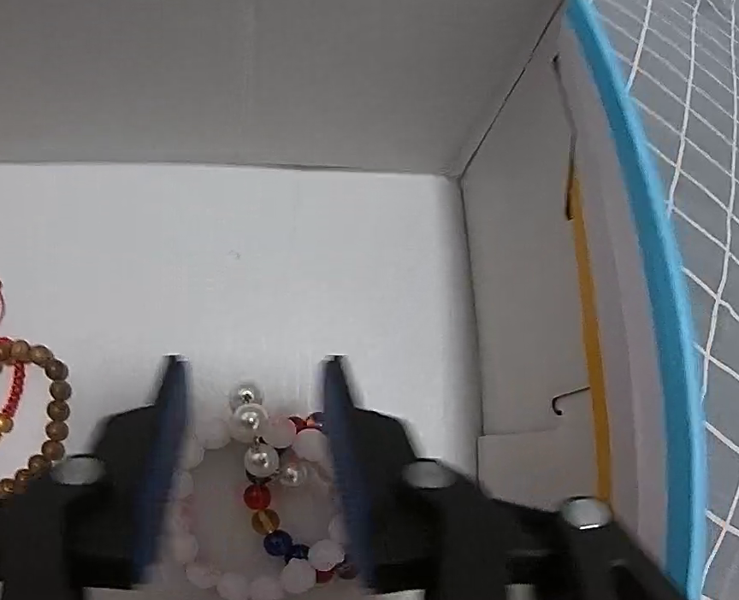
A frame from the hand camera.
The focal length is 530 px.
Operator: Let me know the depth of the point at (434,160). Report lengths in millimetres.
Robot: Maybe 220 millimetres.
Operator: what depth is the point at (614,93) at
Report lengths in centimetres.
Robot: 11.6 centimetres.
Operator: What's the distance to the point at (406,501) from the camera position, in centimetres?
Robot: It's roughly 8.1 centimetres from the lens.
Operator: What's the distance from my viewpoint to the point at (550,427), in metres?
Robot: It's about 0.150 metres away.
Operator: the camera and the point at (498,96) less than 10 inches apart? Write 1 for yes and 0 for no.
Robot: 1
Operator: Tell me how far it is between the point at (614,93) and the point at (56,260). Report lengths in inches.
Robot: Estimated: 8.2 inches.
